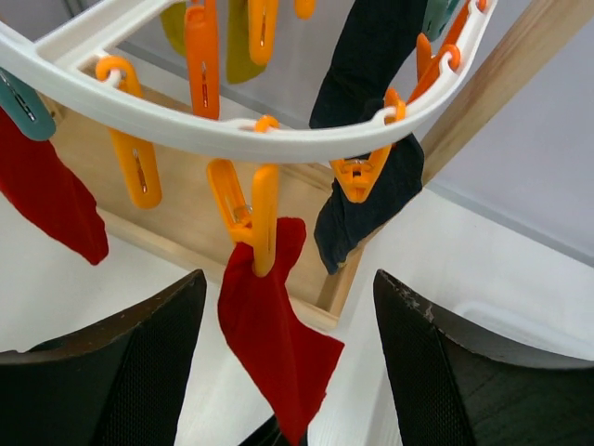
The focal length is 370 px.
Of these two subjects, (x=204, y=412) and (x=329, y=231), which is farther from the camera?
(x=204, y=412)

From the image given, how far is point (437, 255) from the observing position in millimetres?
629

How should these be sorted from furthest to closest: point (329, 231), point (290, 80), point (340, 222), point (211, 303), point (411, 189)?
point (290, 80), point (211, 303), point (329, 231), point (340, 222), point (411, 189)

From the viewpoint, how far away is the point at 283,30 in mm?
555

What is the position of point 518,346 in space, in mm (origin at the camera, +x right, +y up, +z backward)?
(47, -25, -76)

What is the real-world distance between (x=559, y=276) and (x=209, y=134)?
746 mm

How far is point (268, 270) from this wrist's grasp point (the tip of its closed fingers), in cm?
2.7

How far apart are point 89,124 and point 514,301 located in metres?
0.783

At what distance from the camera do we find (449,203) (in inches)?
26.69

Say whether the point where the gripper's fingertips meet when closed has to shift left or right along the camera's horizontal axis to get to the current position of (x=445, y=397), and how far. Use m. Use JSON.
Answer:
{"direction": "right", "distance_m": 0.037}

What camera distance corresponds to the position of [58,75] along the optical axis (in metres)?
0.108

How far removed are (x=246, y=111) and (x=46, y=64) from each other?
0.602 metres

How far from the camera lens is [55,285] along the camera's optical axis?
0.502 metres

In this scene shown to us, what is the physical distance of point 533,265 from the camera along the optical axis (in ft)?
2.150

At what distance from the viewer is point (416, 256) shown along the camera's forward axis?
2.036 feet

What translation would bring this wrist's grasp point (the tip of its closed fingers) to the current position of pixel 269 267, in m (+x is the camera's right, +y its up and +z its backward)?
(-0.009, 0.001, -0.023)

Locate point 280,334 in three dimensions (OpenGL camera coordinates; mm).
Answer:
(-9, -60, -201)

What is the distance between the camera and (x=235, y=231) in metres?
0.159

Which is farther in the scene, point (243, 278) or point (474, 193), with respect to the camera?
point (474, 193)

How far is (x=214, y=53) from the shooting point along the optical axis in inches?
7.41

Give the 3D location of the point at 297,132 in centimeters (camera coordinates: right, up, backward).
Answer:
(0.0, 3.4, -13.3)

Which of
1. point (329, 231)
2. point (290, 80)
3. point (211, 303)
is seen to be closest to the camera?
point (329, 231)

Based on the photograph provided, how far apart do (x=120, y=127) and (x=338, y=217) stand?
0.227 meters

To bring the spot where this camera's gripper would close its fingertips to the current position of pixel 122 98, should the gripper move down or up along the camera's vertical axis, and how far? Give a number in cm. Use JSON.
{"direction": "up", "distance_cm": 6.0}

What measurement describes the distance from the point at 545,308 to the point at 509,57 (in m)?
0.566

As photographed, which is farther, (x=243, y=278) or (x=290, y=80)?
(x=290, y=80)

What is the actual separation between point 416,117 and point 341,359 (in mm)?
445
